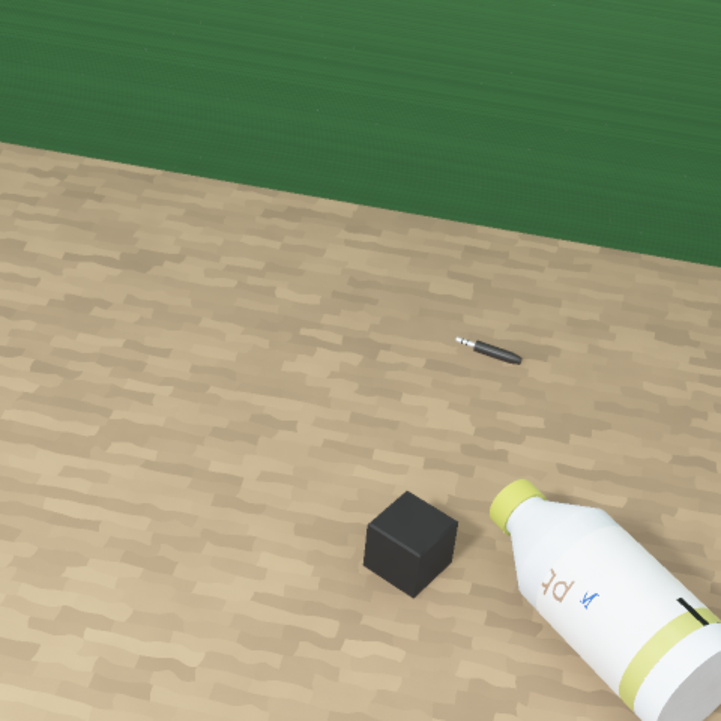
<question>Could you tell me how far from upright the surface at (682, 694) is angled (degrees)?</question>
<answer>0 degrees</answer>
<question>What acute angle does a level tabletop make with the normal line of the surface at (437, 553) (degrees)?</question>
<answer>1 degree</answer>
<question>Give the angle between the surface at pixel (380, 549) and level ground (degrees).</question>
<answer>90 degrees</answer>
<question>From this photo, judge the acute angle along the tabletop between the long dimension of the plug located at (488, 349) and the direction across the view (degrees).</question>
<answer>25 degrees</answer>
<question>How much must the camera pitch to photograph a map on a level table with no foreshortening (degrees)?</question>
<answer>50 degrees</answer>
